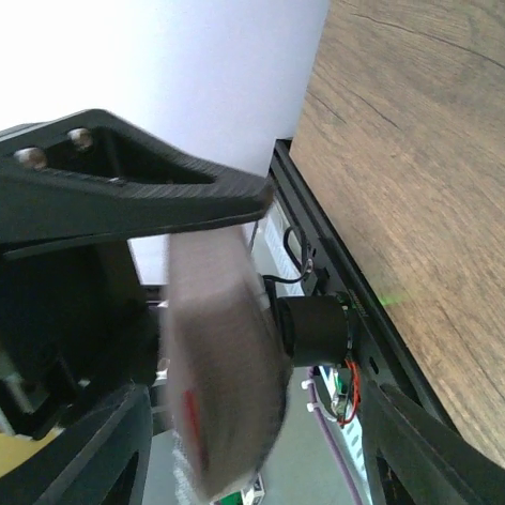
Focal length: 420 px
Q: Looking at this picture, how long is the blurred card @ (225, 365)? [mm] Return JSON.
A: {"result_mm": 61}
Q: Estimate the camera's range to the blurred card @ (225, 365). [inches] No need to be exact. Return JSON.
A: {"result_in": 3}
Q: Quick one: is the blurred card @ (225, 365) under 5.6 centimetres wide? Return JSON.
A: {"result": true}
